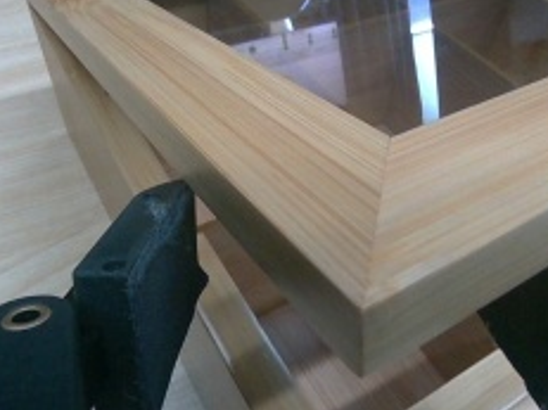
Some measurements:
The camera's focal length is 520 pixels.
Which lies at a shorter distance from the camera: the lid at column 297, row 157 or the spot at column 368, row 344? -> The spot at column 368, row 344.
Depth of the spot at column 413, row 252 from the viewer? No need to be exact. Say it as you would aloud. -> Sixty-four millimetres.
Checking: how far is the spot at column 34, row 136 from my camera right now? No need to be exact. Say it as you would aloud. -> Two hundred sixty-nine millimetres.
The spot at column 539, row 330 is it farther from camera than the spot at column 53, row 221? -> No.
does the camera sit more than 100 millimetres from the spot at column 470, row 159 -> No.
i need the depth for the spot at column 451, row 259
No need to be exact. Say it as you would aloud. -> Sixty-three millimetres.
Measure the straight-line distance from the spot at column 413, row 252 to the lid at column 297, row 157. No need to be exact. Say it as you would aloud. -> Twenty-seven millimetres.
